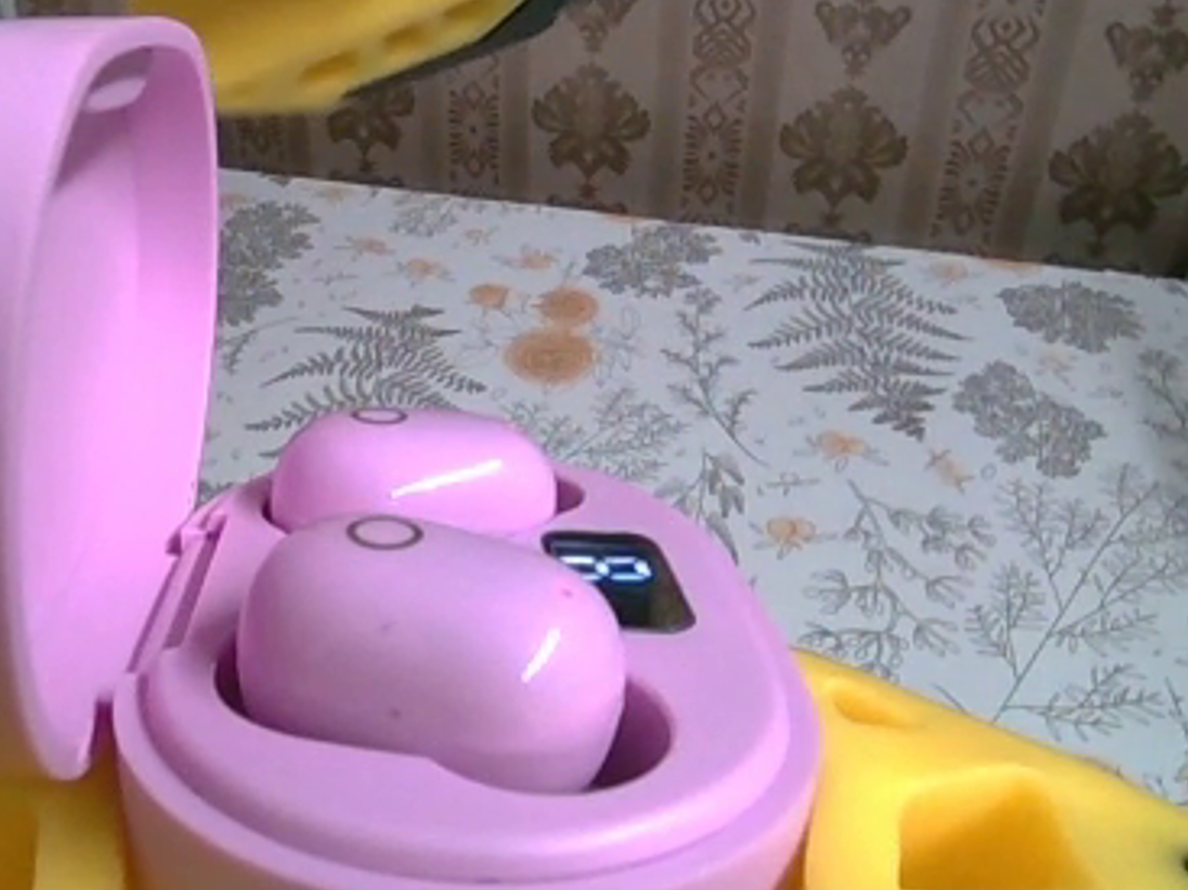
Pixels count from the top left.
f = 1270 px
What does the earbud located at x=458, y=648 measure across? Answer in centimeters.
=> 1.2
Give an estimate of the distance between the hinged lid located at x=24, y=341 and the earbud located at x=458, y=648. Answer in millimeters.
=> 26
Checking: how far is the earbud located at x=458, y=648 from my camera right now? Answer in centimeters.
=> 6.1
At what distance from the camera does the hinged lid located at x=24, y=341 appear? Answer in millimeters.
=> 51
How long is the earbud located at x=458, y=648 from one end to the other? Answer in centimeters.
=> 2.0
